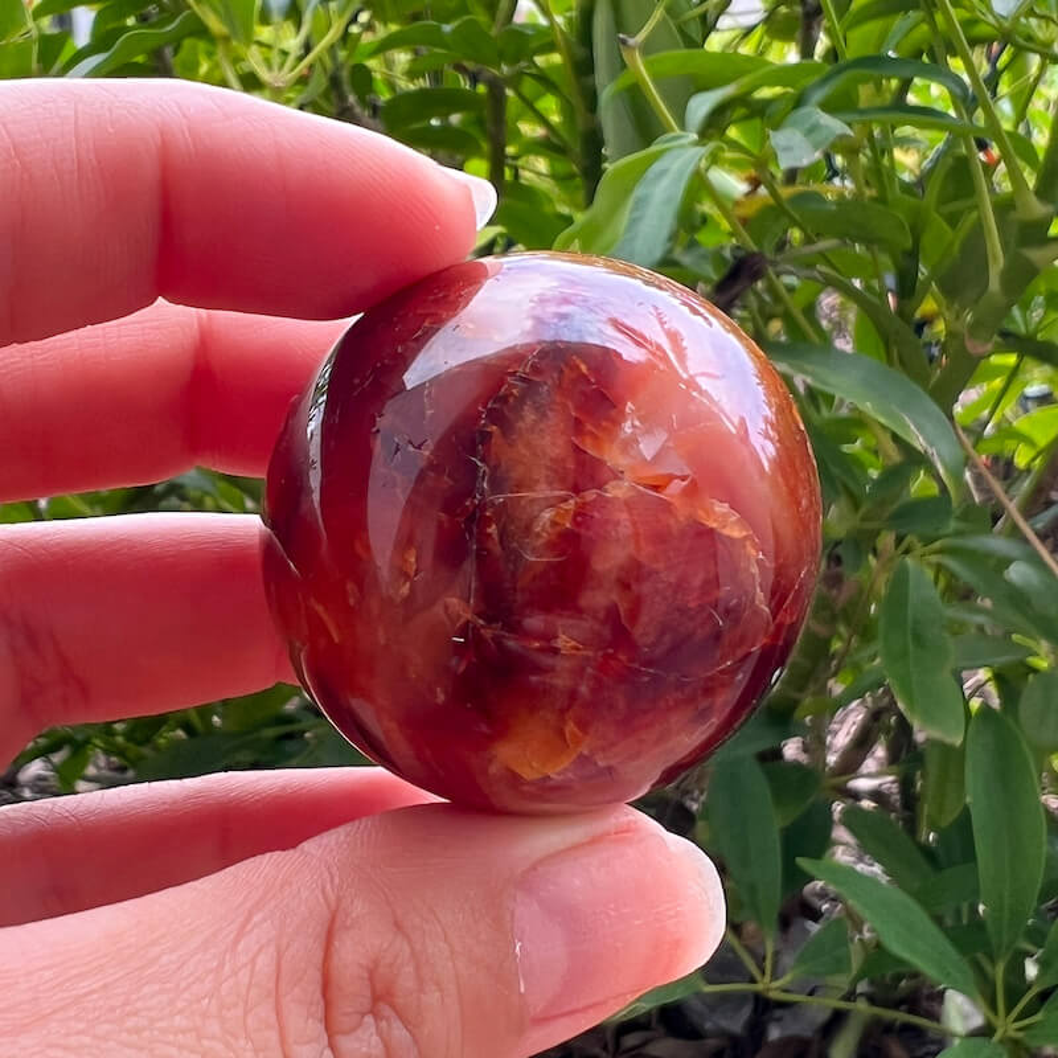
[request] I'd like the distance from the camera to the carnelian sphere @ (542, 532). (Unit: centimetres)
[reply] About 14.6 cm.
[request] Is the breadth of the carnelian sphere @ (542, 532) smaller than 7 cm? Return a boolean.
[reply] True
